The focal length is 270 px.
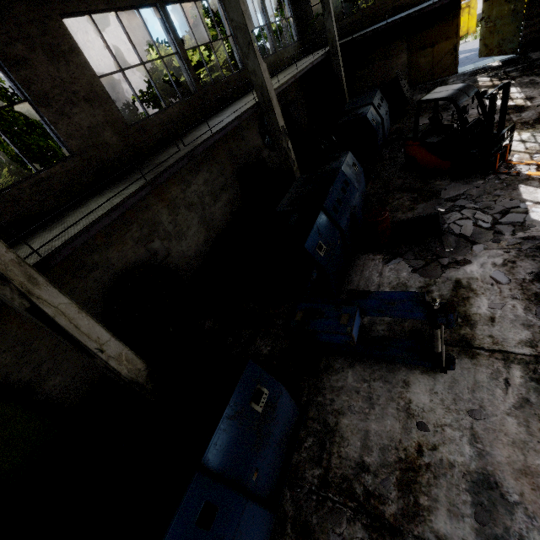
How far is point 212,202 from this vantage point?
1100 cm

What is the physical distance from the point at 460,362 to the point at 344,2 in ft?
81.0

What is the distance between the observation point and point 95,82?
23.7 ft

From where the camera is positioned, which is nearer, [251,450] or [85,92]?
[251,450]

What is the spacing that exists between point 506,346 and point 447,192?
5.45 meters

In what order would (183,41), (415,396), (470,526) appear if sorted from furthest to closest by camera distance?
(183,41), (415,396), (470,526)

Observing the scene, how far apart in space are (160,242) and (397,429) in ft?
26.4

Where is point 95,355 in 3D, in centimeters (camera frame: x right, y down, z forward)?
(-286, 141, 443)

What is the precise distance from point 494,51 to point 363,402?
23035 millimetres

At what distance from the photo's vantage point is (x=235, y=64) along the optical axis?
63.5ft

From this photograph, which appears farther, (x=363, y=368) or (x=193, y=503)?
(x=363, y=368)

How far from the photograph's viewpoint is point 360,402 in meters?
4.83

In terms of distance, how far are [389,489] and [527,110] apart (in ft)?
45.9

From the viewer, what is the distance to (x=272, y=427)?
4.17 m

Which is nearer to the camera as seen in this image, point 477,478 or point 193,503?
point 193,503

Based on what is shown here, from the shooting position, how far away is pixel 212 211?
1100cm

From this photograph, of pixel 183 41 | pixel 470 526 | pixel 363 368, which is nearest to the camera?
pixel 470 526

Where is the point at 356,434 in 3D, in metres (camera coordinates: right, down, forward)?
(1.44, 2.73, 4.49)

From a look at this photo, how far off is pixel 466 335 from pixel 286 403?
3.56m

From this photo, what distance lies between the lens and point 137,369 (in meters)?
5.05

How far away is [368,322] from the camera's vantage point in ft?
19.6

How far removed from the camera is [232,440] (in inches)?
144

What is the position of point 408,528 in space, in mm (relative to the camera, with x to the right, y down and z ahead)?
(1800, 3354, 3502)
